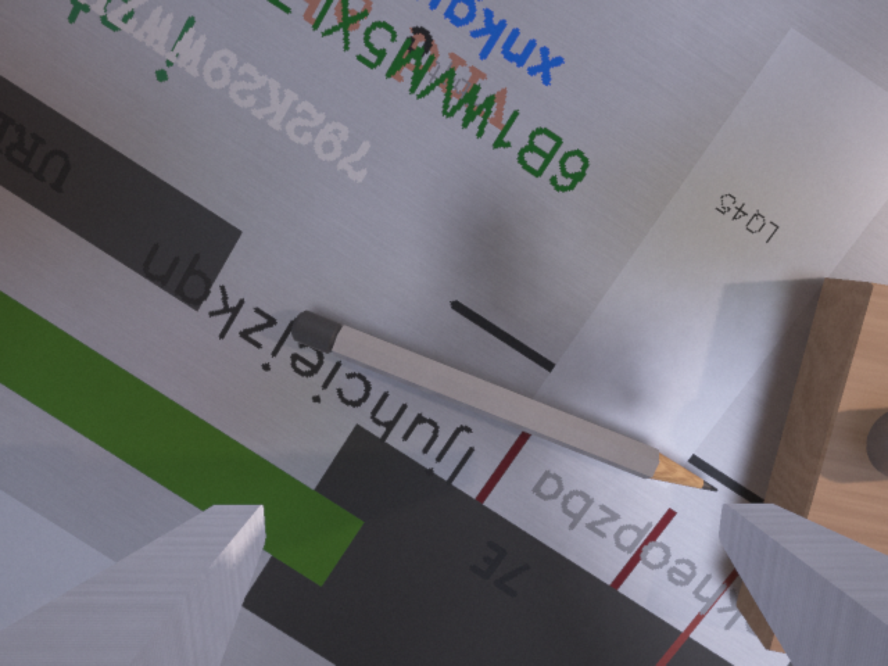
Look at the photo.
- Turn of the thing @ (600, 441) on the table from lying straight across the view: 21 deg
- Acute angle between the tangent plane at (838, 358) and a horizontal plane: 90 deg
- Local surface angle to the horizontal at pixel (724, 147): 0 deg
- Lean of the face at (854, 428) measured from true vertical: 90 deg
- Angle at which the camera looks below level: 80 deg
